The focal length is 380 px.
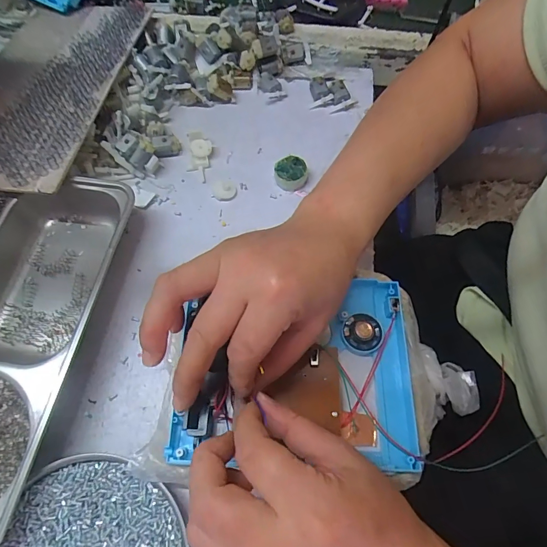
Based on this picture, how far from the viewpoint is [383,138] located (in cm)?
27.6

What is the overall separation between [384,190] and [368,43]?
0.311 meters

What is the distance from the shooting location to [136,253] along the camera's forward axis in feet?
1.154

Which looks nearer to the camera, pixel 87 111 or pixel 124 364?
pixel 124 364

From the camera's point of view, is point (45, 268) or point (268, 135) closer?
point (45, 268)

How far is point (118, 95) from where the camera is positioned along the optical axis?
41.1cm

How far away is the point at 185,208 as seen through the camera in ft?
1.232

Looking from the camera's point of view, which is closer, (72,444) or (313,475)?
(313,475)

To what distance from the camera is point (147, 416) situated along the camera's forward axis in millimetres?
293

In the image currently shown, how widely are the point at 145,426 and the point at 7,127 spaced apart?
0.298m

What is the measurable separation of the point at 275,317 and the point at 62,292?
8.97 inches

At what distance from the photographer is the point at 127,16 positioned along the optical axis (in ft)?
1.464

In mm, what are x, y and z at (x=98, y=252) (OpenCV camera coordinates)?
(-162, -19, 351)

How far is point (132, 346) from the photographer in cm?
31.6

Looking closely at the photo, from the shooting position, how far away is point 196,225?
1.211 feet

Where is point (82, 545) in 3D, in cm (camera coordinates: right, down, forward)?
(-12.2, 17.4, 24.3)

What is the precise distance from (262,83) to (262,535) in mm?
436

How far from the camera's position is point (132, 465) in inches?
9.89

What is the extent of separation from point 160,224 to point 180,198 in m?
0.035

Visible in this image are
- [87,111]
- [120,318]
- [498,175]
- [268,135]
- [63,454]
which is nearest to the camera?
[63,454]

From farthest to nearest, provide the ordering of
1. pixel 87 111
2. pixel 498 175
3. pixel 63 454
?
pixel 498 175 > pixel 87 111 > pixel 63 454

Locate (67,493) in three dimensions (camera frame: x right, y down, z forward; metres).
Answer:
(-0.137, 0.146, 0.251)

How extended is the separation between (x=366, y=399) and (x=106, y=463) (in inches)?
7.31
